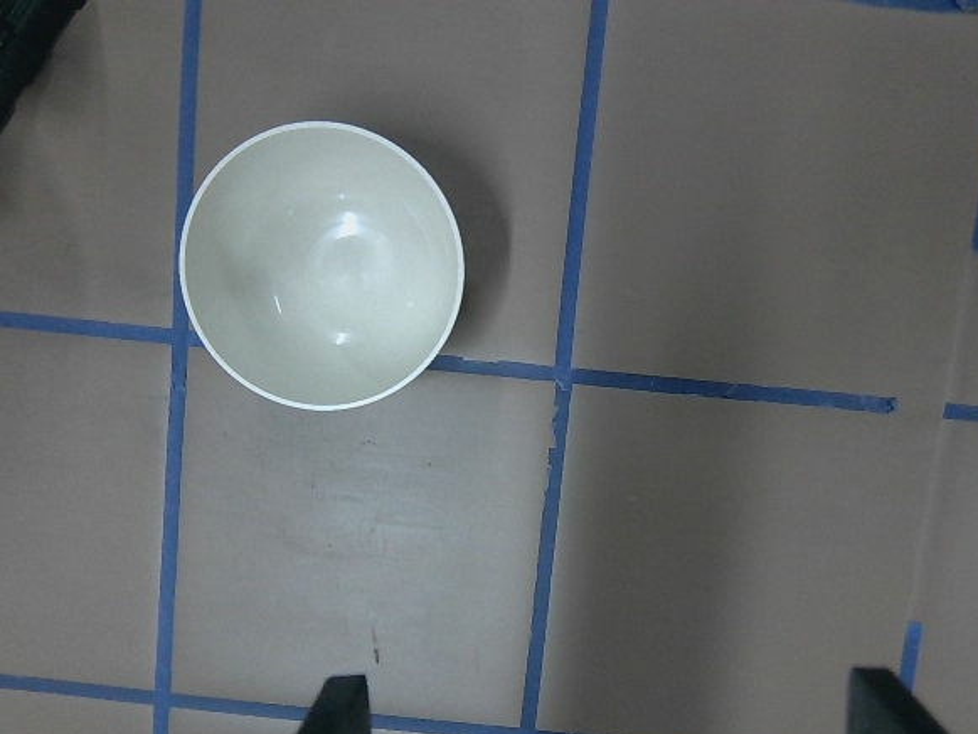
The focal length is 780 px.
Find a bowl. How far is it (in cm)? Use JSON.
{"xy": [324, 253], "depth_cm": 47.2}
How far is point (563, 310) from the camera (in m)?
0.477
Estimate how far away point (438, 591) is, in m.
0.498
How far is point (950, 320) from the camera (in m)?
0.473
